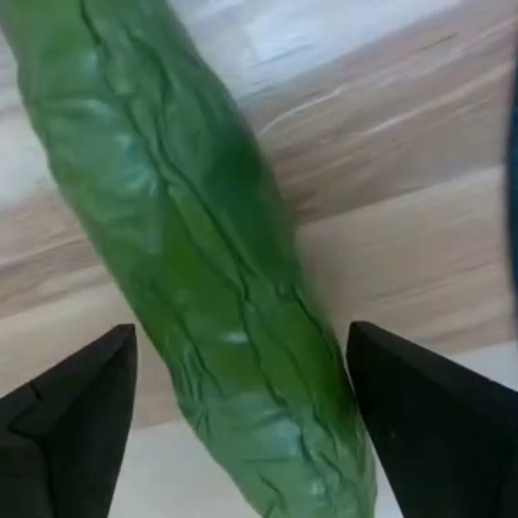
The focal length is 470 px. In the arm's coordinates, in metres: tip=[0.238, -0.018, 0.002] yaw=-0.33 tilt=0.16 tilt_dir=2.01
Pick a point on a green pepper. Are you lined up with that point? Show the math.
Green pepper: at (163, 177)
Spot straight below the gripper: (241, 344)
Gap right in the picture ≈ -0.016 m
Gap up in the picture ≈ 0.039 m
Picture right, in the arm's axes = (cos(yaw), sin(yaw)) = (cos(-0.33), sin(-0.33)) = (0.946, -0.324)
Picture up, in the arm's axes = (-sin(yaw), cos(yaw)) = (0.324, 0.946)
Move = gap right · picture right + gap up · picture up = -0.016 · (0.946, -0.324) + 0.039 · (0.324, 0.946) = (-0.003, 0.042) m
Target = tip + move = (0.238, -0.018) + (-0.003, 0.042) = (0.235, 0.024) m
Distance to move = √((-0.003)² + 0.042²) = 0.042 m
Lined up (within 0.02 m)? 0.042 ≥ 0.02, so no
